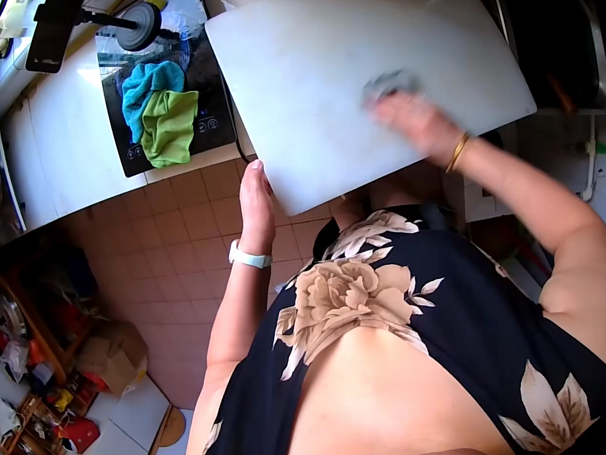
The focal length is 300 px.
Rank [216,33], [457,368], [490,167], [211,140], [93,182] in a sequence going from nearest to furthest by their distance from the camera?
[457,368]
[490,167]
[216,33]
[211,140]
[93,182]

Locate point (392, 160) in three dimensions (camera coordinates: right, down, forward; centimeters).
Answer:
(13.9, -10.5, 44.0)

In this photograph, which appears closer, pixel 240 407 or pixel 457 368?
pixel 457 368

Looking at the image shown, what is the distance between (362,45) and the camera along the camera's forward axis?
16.36 inches

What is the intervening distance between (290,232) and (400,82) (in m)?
1.18

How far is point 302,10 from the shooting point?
0.41 m

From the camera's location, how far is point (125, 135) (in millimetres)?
539

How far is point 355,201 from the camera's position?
1387mm

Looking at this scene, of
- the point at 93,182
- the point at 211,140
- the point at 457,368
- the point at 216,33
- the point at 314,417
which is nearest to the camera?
the point at 457,368

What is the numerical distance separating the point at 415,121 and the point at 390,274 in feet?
0.79

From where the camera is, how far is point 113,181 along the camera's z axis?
64.5cm

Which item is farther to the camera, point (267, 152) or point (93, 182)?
point (93, 182)

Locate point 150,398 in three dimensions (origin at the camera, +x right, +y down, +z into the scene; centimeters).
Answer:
(-141.5, 153.6, 208.9)

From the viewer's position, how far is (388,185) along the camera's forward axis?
3.893 ft

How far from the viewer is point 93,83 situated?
0.57m

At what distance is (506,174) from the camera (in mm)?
332

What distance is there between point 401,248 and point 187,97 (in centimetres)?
44.9

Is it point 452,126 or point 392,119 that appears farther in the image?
point 392,119

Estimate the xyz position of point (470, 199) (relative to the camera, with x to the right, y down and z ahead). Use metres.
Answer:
(0.651, -0.109, 1.019)

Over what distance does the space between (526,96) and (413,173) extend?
2.585 ft

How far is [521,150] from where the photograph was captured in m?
1.12

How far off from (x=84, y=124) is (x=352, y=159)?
0.72 m

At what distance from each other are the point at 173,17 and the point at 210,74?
16.5 cm
